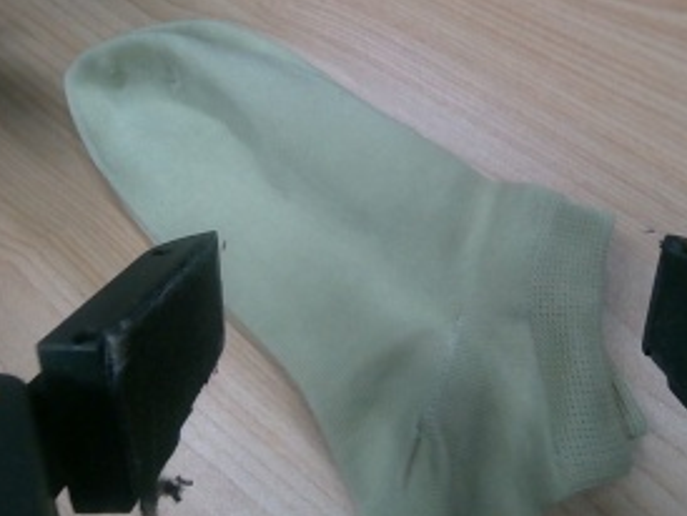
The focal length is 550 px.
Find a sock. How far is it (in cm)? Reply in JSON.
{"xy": [377, 304], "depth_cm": 14.4}
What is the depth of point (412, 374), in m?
0.140
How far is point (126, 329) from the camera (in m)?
0.064
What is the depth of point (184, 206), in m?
0.171
